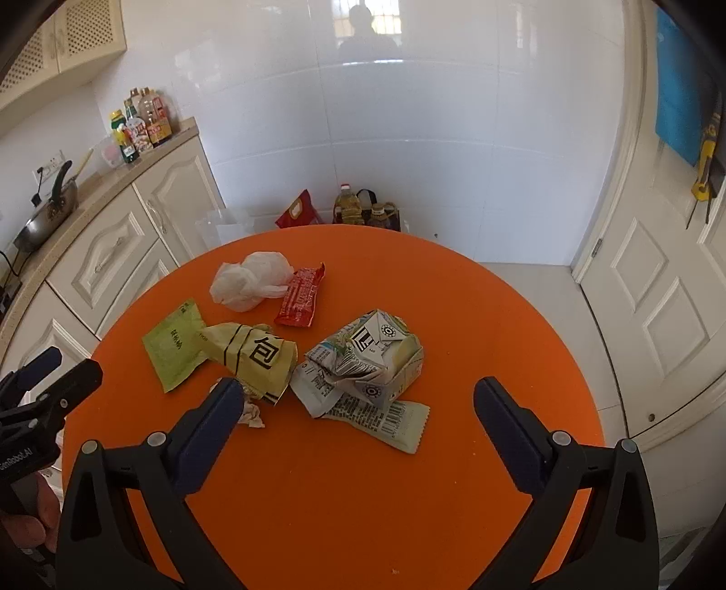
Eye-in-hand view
### Quick check: is the red wrapper @ 301,295 too wide for fingers that open to 4 centimeters?
A. Yes
B. No
B.

### The crushed printed carton @ 366,359 is the goal; which way does the red wrapper @ 301,295 move relative to the camera: farther or closer?
A. closer
B. farther
A.

### Taking the red wrapper @ 301,295 as reference, does the flat green packet lie to the right or left of it in the picture?
A. right
B. left
B.

